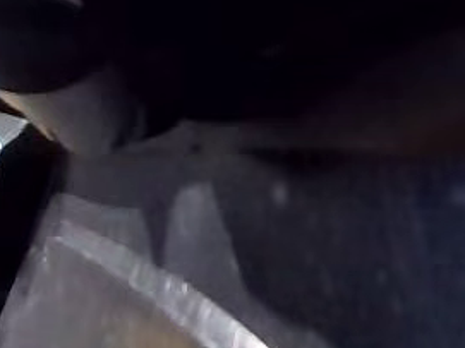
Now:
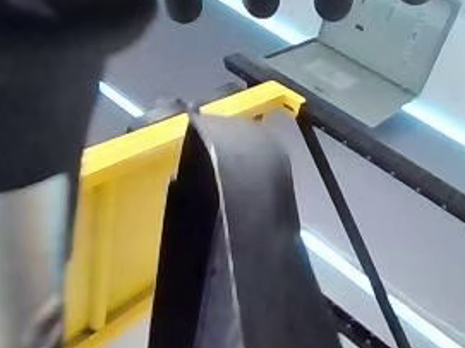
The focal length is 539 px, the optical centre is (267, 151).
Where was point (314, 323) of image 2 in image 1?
moved
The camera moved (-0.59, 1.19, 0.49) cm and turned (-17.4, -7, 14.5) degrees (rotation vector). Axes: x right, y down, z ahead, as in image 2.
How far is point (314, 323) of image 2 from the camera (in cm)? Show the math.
Match in image 1: it moved, so can't triangulate
Estimated depth ~ 12.8 cm
